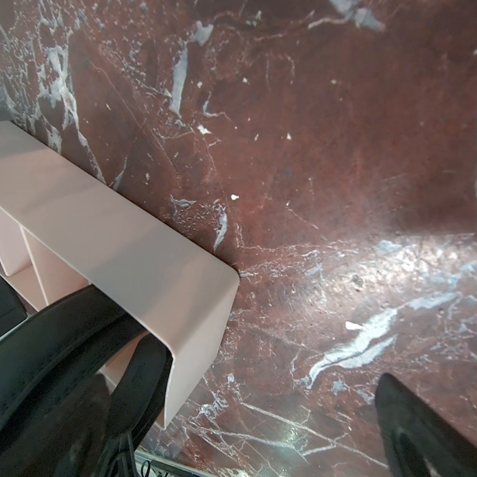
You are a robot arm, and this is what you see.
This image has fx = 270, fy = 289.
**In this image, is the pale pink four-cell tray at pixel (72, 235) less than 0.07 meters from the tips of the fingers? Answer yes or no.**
No.

